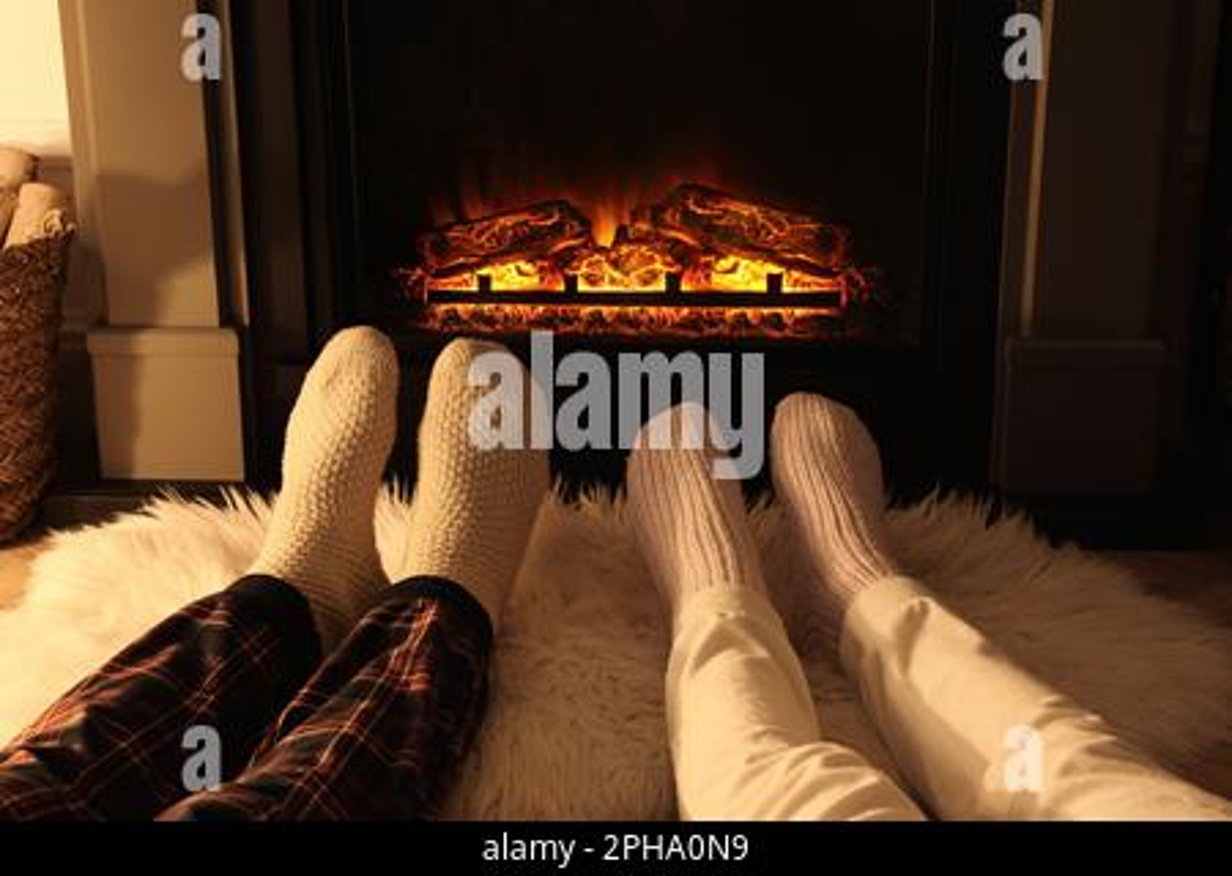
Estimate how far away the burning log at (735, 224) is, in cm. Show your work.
Opposite edges: (651, 205), (853, 259)
Real span ≈ 25.8 cm
Span in the image = sqrt((853 - 651)^2 + (259 - 205)^2) = 209 px
Focal length ≈ 1440 px
Depth = focal length * real span / span in the image = 1440 * 25.8 / 209 = 177.8 cm
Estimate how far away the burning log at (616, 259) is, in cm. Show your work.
Opposite edges: (565, 269), (681, 268)
Real span ≈ 14.4 cm
Span in the image = sqrt((681 - 565)^2 + (269 - 268)^2) = 116 px
Depth = focal length * real span / span in the image = 1440 * 14.4 / 116 = 178.8 cm
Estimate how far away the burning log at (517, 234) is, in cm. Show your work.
Opposite edges: (419, 258), (592, 222)
Real span ≈ 21.8 cm
Span in the image = sqrt((592 - 419)^2 + (258 - 222)^2) = 177 px
Depth = focal length * real span / span in the image = 1440 * 21.8 / 177 = 177.4 cm
